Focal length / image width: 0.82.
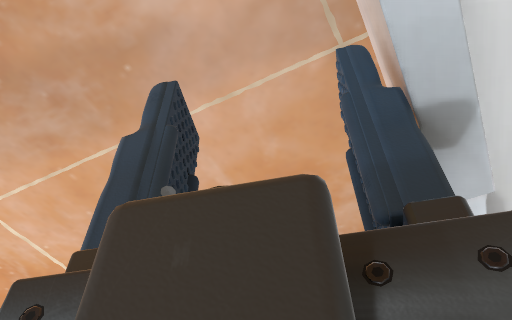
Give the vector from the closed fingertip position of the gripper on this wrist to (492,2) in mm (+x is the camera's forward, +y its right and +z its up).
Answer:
(26, 100, 45)

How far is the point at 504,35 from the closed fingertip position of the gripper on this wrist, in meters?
0.122

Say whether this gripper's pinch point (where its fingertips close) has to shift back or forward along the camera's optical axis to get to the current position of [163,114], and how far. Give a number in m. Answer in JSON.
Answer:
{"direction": "back", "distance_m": 0.021}

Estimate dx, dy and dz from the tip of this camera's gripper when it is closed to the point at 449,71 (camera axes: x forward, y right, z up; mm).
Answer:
(-53, 45, -2)

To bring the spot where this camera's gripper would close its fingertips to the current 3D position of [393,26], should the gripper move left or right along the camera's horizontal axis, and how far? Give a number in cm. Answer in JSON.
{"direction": "right", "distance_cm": 2.9}

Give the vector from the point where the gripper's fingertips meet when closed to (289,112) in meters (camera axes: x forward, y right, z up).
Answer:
(0.541, 0.053, 0.055)

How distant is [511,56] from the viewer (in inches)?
7.86

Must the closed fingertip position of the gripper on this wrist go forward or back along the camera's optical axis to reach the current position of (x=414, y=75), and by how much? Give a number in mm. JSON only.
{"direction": "back", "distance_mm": 52}

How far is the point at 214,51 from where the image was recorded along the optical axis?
0.623 m

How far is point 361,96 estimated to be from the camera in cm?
12.0

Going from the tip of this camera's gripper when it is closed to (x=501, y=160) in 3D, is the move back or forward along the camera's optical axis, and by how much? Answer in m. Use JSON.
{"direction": "forward", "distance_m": 0.088}

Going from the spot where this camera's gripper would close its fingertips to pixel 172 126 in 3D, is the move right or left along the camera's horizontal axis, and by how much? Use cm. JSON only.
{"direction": "left", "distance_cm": 2.8}

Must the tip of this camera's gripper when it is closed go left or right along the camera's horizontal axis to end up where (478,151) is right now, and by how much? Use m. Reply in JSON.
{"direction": "right", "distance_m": 0.062}

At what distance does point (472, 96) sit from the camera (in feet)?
0.357

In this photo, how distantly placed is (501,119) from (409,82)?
0.493 ft

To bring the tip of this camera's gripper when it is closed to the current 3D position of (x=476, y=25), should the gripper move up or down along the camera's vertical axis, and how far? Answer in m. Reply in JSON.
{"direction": "up", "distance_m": 0.037}

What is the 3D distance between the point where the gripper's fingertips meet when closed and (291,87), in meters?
0.519

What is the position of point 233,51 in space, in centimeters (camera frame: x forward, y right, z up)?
(62.3, -3.3, 16.1)

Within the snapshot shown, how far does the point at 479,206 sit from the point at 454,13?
9.2cm
